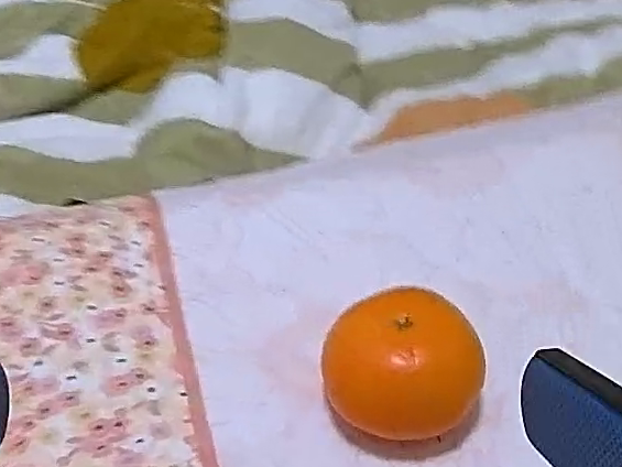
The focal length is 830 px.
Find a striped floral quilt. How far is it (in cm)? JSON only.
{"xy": [48, 23], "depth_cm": 78.7}
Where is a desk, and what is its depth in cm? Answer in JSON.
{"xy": [542, 246], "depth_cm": 35.7}
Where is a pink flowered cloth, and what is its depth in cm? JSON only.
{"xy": [71, 344], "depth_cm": 32.0}
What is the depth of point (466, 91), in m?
0.704
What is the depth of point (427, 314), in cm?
27.9
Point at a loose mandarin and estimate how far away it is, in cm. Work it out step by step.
Position in the image: (402, 360)
Edge pixels: (319, 374), (484, 360)
Span in pixels = sqrt((484 - 319)^2 + (374 - 360)^2) = 166 px
Physical span: about 5.8 cm
Distance from the camera = focal length * physical span / span in pixels = 830 * 5.8 / 166 = 29.0 cm
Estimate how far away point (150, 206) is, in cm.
38.0
